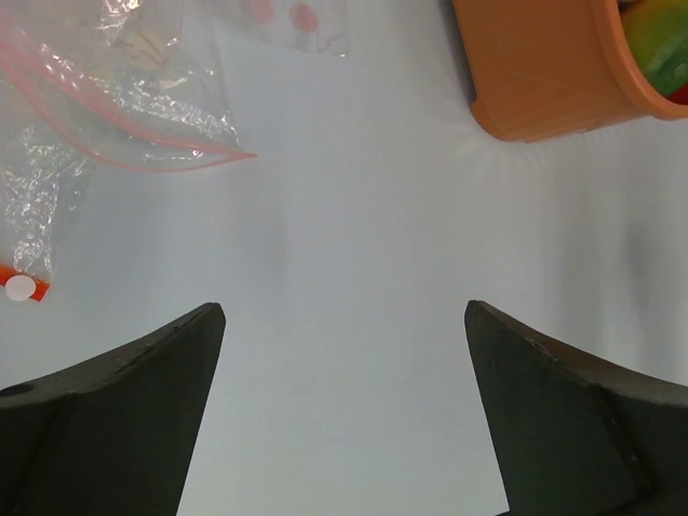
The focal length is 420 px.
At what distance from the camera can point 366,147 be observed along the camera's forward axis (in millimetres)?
373

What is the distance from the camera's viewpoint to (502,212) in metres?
0.433

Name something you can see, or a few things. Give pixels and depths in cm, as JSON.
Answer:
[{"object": "orange-red strip", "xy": [129, 123], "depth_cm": 29.0}]

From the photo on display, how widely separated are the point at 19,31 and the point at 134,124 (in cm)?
7.7

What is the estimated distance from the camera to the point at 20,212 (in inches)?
10.60

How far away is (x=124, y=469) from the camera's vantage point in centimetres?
8.6

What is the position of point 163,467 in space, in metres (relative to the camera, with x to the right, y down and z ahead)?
(-0.044, 0.052, 0.104)

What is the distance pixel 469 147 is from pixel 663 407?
0.387 metres

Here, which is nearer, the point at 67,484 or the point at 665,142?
the point at 67,484

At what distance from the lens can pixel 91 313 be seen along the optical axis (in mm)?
288

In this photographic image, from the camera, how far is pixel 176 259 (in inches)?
12.24

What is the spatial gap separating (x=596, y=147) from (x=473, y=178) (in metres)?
0.189

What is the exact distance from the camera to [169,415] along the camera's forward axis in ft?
0.351

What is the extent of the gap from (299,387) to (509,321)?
252 mm

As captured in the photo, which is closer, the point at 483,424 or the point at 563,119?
the point at 563,119

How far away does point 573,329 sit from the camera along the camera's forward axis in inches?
18.77

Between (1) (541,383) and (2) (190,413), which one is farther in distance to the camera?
(2) (190,413)

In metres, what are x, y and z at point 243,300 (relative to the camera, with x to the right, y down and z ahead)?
(-0.077, 0.034, 0.330)
